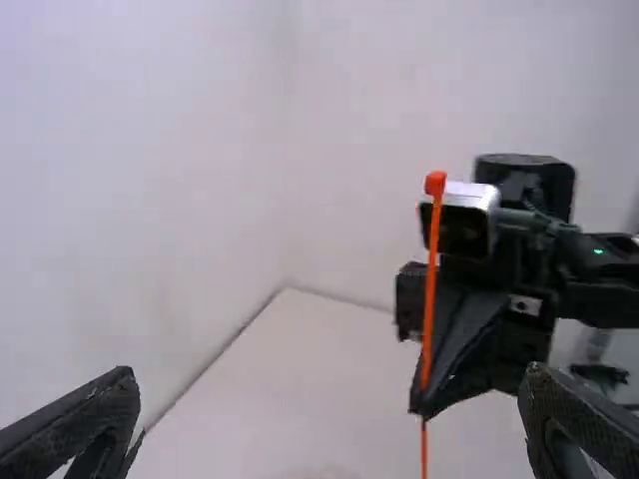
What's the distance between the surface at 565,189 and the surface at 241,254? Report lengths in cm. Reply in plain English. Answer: Looks like 68.1 cm.
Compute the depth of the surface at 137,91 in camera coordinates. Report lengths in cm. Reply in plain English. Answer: Its depth is about 50.9 cm.
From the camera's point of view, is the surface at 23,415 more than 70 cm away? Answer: no
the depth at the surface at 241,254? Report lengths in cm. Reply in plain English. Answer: It's about 85.6 cm away.
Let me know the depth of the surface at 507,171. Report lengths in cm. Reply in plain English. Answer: Depth: 28.0 cm.
